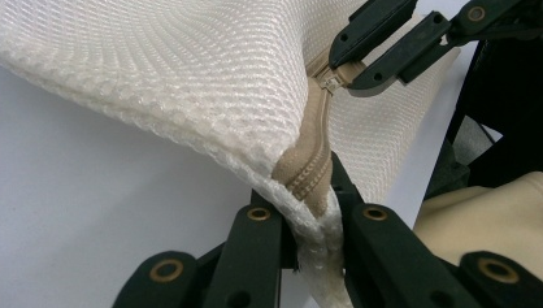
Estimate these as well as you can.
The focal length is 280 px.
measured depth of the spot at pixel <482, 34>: 11 centimetres
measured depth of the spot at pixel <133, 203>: 12 centimetres
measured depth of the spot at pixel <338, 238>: 7 centimetres
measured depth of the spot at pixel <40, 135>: 11 centimetres
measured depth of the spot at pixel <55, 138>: 12 centimetres
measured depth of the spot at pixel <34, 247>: 10 centimetres
